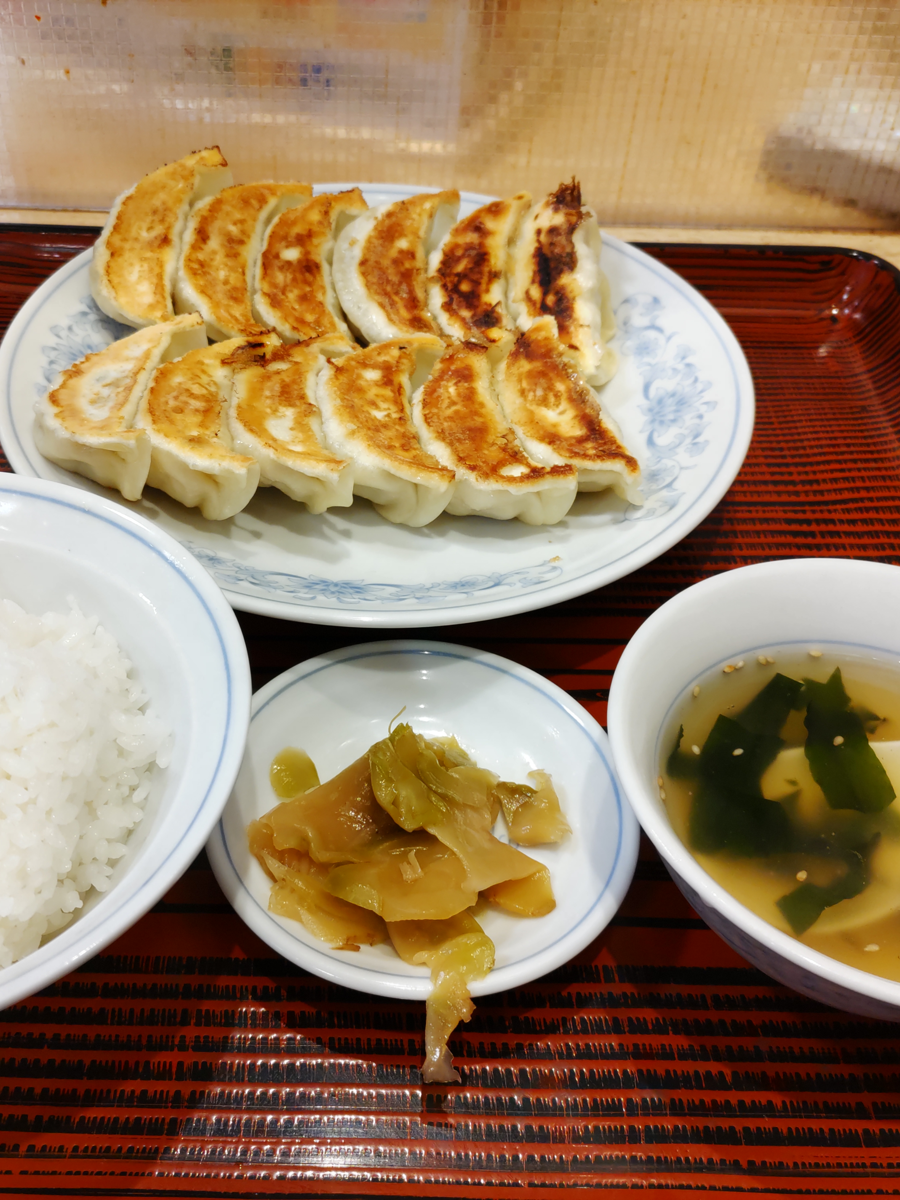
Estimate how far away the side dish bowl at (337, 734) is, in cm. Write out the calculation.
Opposite edges: (207, 842), (638, 839)
Physical span: about 10.2 cm
Span in the image = sqrt((638 - 207)^2 + (842 - 839)^2) = 431 px
Focal length: about 1200 px
Distance = focal length * physical span / span in the image = 1200 * 10.2 / 431 = 28.4 cm
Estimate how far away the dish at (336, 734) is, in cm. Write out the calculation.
Opposite edges: (208, 839), (639, 839)
Physical span: about 10.2 cm
Span in the image = 639 - 208 = 431 px
Distance = focal length * physical span / span in the image = 1200 * 10.2 / 431 = 28.4 cm
